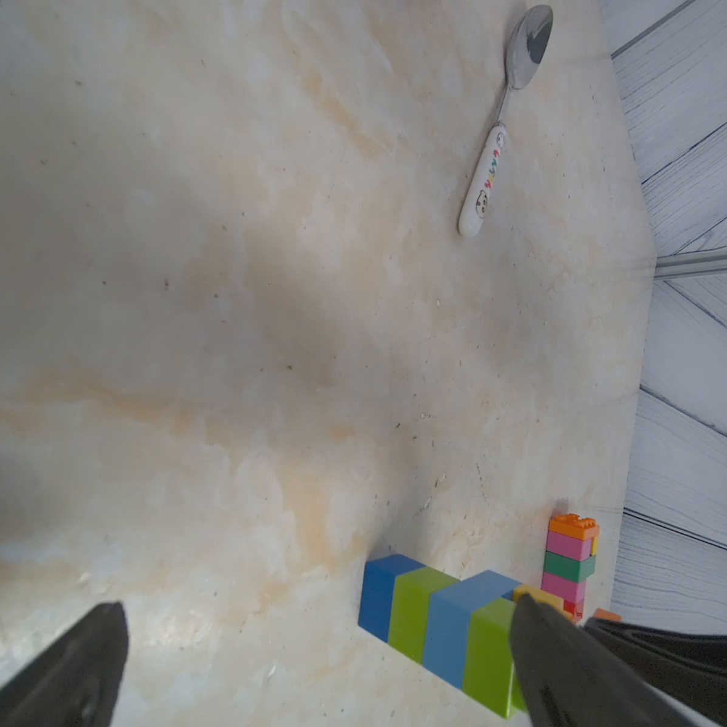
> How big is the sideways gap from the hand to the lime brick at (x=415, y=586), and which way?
Seen from the wrist camera, the lime brick at (x=415, y=586) is offset from the fingertips by 5.0 centimetres to the right.
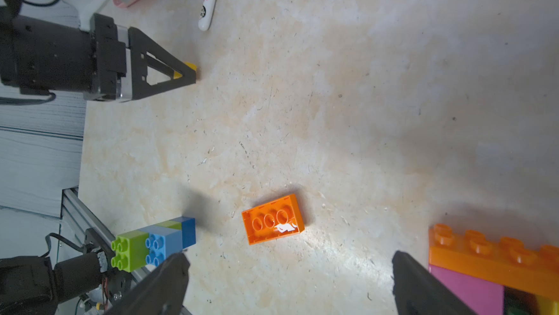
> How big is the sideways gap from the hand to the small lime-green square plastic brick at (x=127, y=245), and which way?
Seen from the wrist camera, the small lime-green square plastic brick at (x=127, y=245) is offset from the fingertips by 17.1 centimetres to the left.
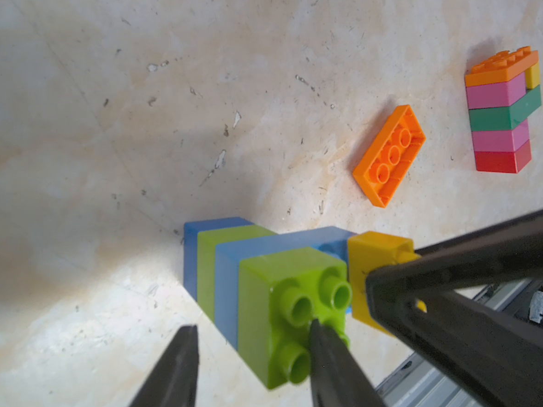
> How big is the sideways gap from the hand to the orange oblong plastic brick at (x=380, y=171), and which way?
Seen from the wrist camera, the orange oblong plastic brick at (x=380, y=171) is offset from the fingertips by 9.2 centimetres to the right.
